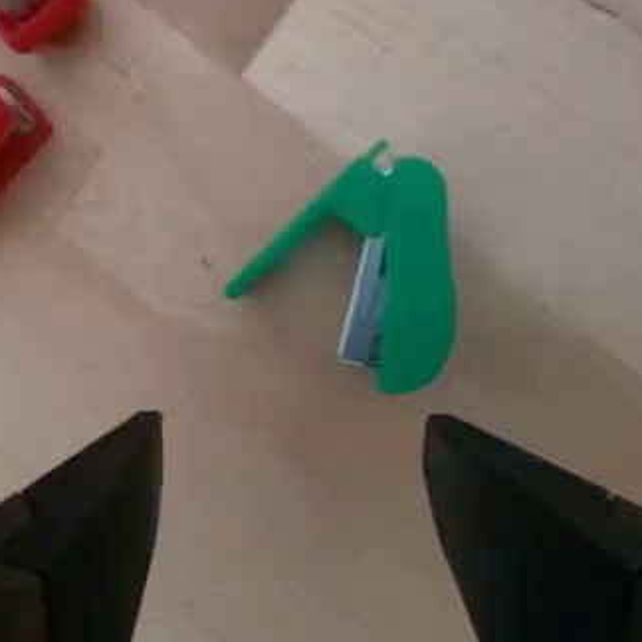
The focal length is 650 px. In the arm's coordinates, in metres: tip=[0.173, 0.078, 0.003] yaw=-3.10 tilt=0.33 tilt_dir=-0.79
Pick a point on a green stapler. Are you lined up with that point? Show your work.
Green stapler: at (371, 276)
Where the gripper would land: (310, 425)
Offset right in the image: about 0.010 m
Offset up in the image: about 0.028 m
Image right, in the arm's axes = (cos(yaw), sin(yaw)) = (cos(-3.10), sin(-3.10)) = (-0.999, -0.042)
Image up, in the arm's axes = (-sin(yaw), cos(yaw)) = (0.042, -0.999)
Move = offset right * image right + offset up * image up = 0.010 * (-0.999, -0.042) + 0.028 * (0.042, -0.999) = (-0.009, -0.028) m
Goal = tip + move = (0.173, 0.078) + (-0.009, -0.028) = (0.164, 0.050) m
Length of the move = sqrt((-0.009)^2 + (-0.028)^2) = 0.029 m
Lined up (within 0.02 m)? 0.029 >= 0.02, so no
